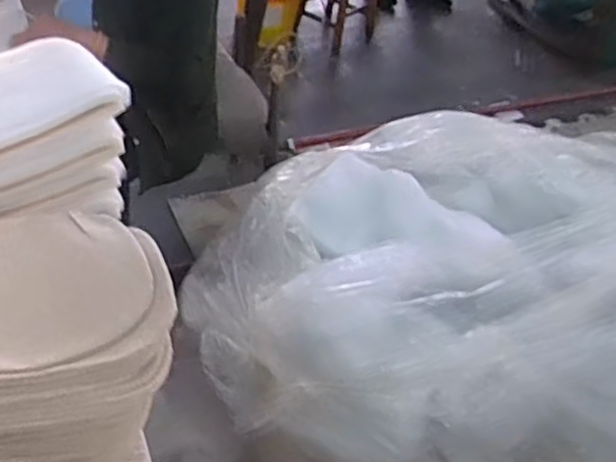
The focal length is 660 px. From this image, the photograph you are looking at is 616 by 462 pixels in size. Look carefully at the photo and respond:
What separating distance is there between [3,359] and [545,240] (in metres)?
1.109

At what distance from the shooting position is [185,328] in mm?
1411

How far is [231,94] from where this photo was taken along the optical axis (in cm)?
220.8

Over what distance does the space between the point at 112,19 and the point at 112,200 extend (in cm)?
71.9

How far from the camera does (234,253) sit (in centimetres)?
135.7

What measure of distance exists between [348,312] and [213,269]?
370 mm

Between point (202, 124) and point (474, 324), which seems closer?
point (474, 324)

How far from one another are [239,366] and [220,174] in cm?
132.6

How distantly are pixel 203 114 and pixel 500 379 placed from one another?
0.979 metres

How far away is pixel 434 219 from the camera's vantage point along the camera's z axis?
152.7cm

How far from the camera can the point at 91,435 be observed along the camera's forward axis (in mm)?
652

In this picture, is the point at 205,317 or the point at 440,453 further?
the point at 205,317

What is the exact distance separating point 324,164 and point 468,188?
32.4 cm

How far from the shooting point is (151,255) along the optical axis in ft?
2.462

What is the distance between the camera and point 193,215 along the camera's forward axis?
6.974 ft

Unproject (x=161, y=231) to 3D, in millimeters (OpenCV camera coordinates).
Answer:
(-474, -2, 2088)

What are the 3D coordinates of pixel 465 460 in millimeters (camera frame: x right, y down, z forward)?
(257, 392, 1189)

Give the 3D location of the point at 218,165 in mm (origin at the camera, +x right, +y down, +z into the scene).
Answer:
(-329, -235, 2375)

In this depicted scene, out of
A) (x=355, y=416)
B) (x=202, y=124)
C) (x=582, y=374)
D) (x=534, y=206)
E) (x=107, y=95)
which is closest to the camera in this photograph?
(x=107, y=95)

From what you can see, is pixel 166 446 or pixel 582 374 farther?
pixel 166 446

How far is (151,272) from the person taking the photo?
2.399 feet

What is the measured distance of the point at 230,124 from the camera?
2318 millimetres

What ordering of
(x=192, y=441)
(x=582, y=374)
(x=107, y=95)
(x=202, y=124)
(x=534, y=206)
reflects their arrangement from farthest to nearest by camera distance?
1. (x=202, y=124)
2. (x=534, y=206)
3. (x=192, y=441)
4. (x=582, y=374)
5. (x=107, y=95)
